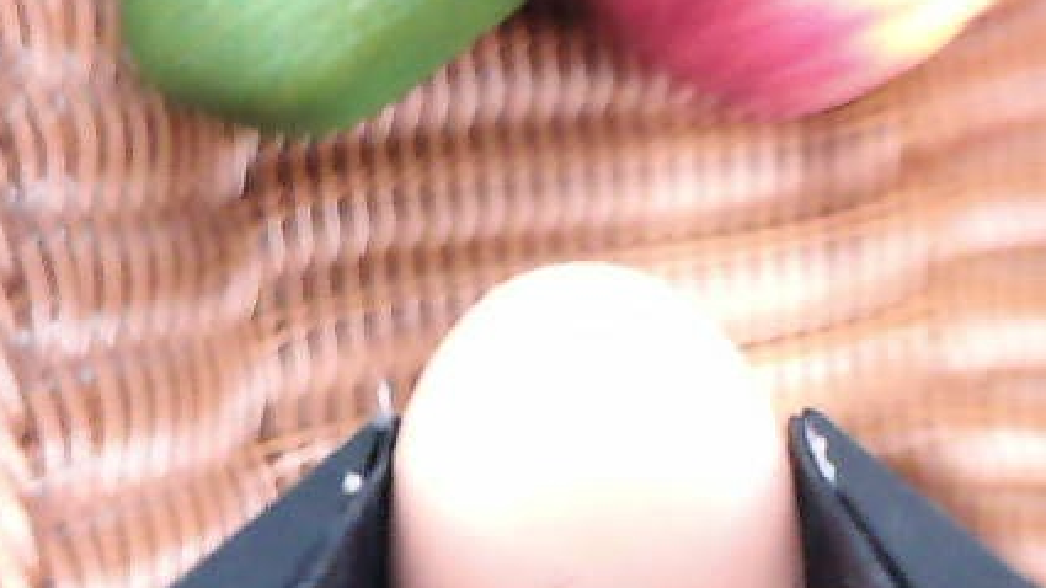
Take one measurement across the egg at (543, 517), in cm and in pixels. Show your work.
Real size ≈ 3.9 cm
Edges: (392, 517), (796, 517)
Size in the image = 796 - 392 = 404 px
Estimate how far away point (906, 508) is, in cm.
10.2
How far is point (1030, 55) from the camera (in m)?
0.196
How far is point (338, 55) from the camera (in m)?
0.177
